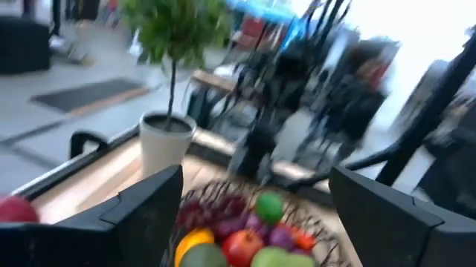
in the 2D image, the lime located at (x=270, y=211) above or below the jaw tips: Below.
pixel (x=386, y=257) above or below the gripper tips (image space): Below.
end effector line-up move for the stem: Left: 0.14 meters and up: 0.03 meters.
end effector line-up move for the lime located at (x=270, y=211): Right: 0.05 meters and down: 0.24 meters.
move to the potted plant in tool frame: Left: 0.11 meters, up: 0.09 meters and forward: 0.36 meters.
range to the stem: 0.47 meters.
